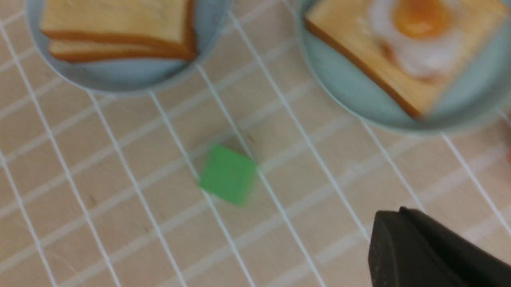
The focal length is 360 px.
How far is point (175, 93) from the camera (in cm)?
31.2
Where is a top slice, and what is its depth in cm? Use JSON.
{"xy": [141, 22], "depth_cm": 27.8}
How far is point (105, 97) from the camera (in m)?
0.317
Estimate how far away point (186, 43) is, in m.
0.283
